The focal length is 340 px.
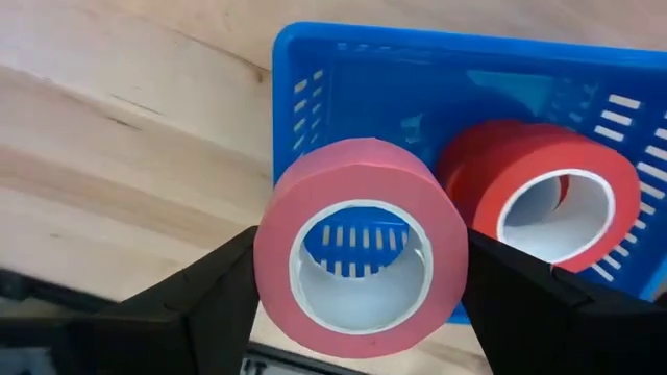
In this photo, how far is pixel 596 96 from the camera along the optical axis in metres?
0.16

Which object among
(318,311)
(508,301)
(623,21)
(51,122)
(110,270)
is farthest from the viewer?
(110,270)

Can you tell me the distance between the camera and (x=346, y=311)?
0.10 m

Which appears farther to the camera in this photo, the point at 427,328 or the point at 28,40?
the point at 28,40

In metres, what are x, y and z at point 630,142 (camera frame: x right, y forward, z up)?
(0.131, 0.147, 0.019)

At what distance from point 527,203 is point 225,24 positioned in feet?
0.53

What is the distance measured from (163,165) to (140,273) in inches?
3.32

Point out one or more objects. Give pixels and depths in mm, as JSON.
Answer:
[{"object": "red tape roll", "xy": [547, 193], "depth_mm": 156}, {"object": "blue slotted plastic basket", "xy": [344, 72], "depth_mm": 153}, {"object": "pink tape roll", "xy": [363, 245], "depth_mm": 185}]

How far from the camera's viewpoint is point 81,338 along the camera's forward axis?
36 mm

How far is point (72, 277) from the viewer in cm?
21.9

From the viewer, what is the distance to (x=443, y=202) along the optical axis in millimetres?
84

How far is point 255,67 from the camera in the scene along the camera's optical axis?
0.15 metres

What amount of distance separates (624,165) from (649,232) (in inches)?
1.47

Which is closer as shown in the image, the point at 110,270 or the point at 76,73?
the point at 76,73

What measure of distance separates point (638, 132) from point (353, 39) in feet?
0.45

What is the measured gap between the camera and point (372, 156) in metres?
0.09

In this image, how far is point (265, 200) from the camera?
0.621 feet

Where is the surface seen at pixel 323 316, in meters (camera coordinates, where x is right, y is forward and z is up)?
(-0.002, 0.097, -0.037)
